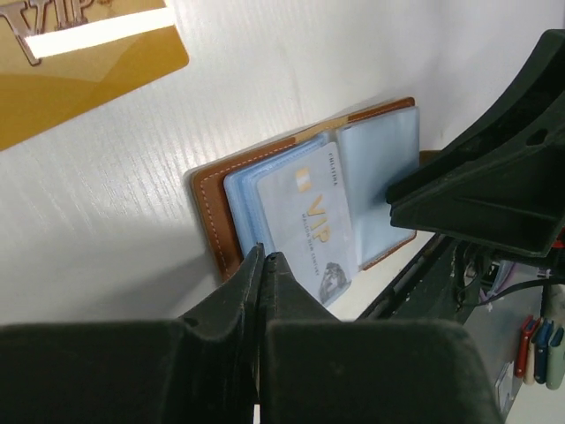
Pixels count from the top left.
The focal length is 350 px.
(1) Would nudging the camera leftward bring the gold card marked VIP at pixel <73, 55> closer to the middle of the view?
Solution: yes
(2) In normalised coordinates running from -1 at the right edge to +1 at the left edge, is the gold card marked VIP at pixel <73, 55>'s horizontal coordinate positive or negative?
Solution: positive
